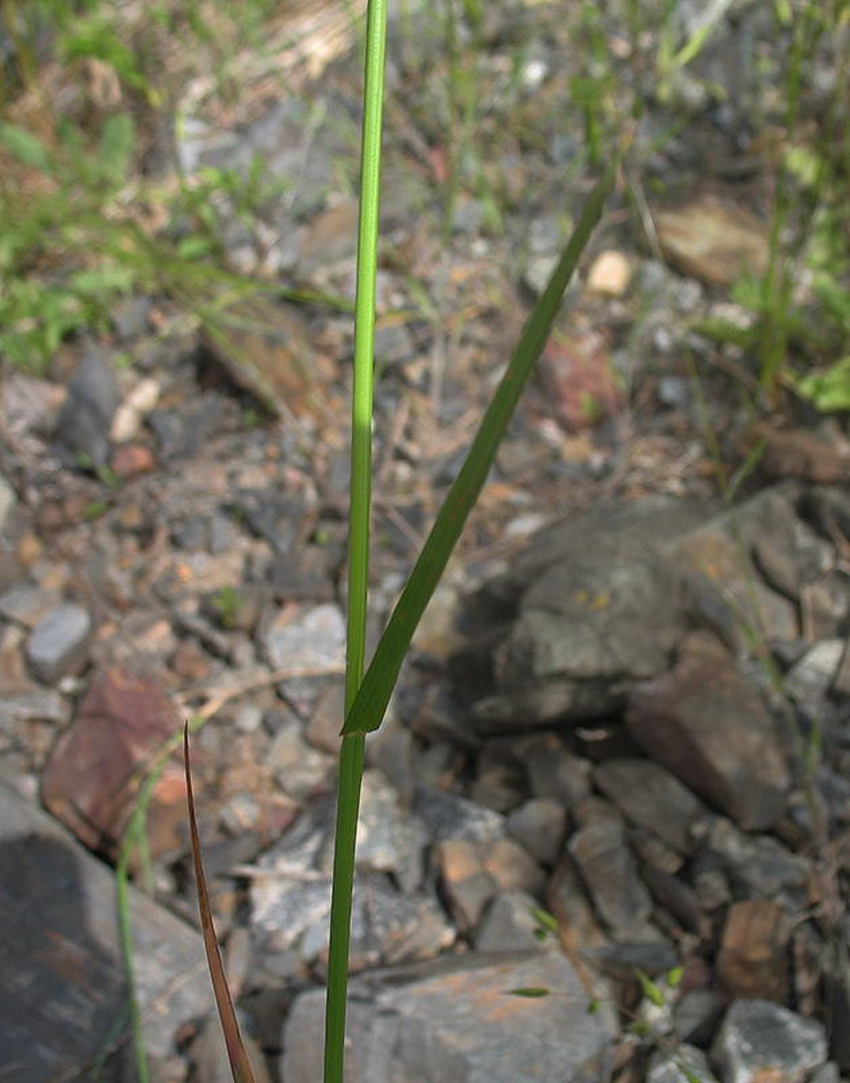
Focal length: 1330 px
(1) how big is the gray rock at 625,599 lengthwise
I need it in cm. Format: JSON
Solution: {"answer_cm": 16.1}
(2) depth of the reddish brown rock at 713,733
I need it in cm. Format: JSON
Solution: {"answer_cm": 51.6}
